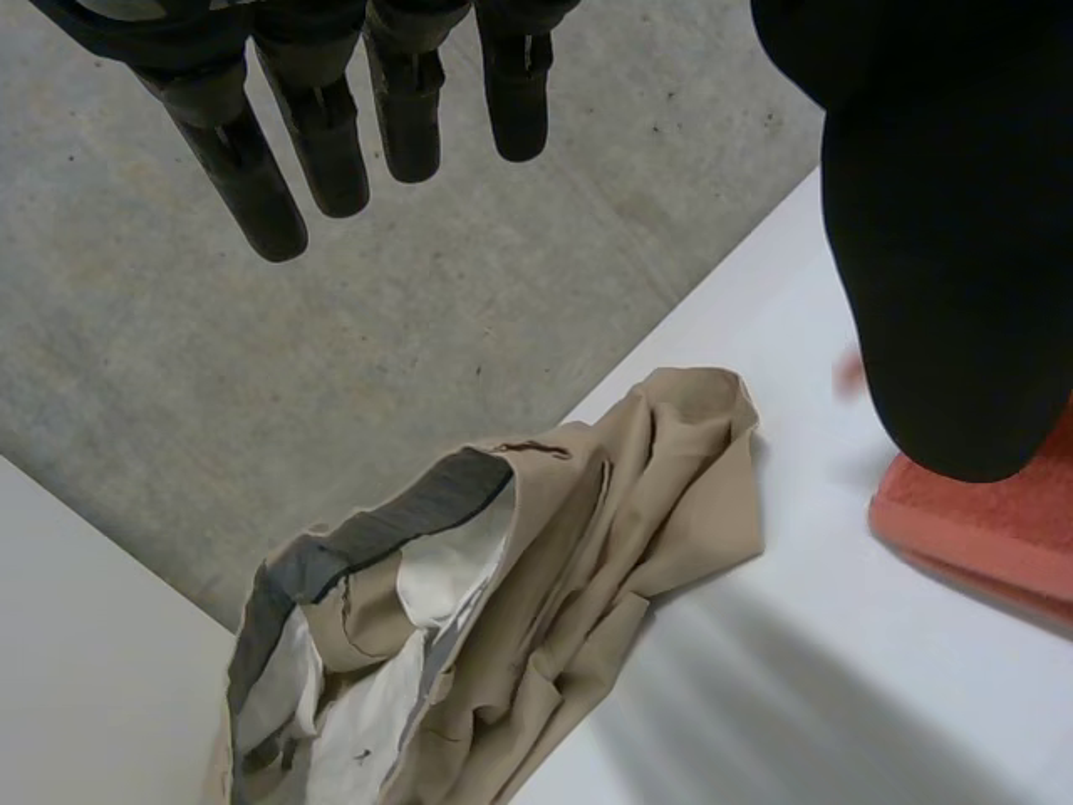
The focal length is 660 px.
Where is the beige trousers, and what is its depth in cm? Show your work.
Location: (637, 522)
Endpoints: (420, 477), (563, 741)
Apparent size = √((563 - 420)² + (741 - 477)²) = 300 px
Real size ≈ 14.9 cm
Depth = focal length × real size / apparent size = 660 × 14.9 / 300 = 32.8 cm
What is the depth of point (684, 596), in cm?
33.4
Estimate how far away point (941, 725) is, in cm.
21.3
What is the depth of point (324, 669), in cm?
47.3
